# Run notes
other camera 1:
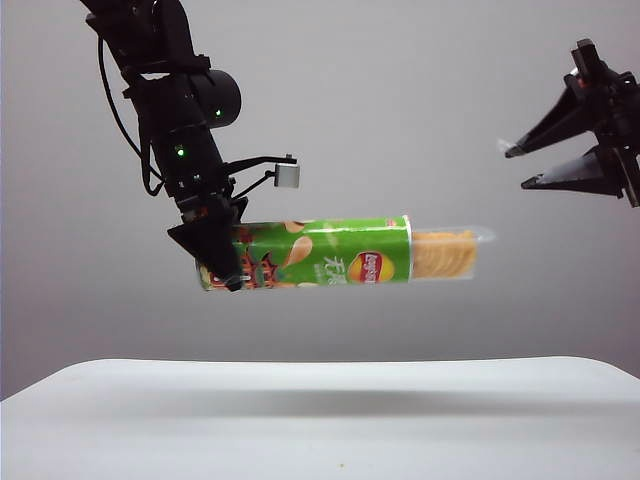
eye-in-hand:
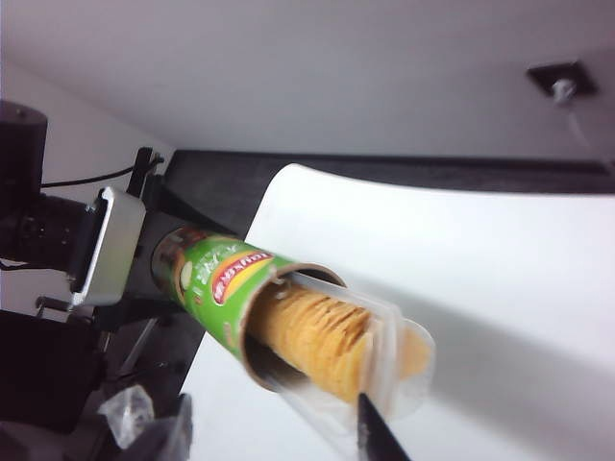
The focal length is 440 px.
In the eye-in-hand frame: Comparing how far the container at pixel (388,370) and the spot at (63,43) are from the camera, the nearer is the container at pixel (388,370).
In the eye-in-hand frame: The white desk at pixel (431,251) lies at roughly 40.0 cm from the camera.
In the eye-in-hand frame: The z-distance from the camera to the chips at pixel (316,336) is 20.2 cm.
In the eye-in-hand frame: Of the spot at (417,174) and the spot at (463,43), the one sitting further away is the spot at (417,174).
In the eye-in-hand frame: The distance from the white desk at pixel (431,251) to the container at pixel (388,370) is 23.4 cm.
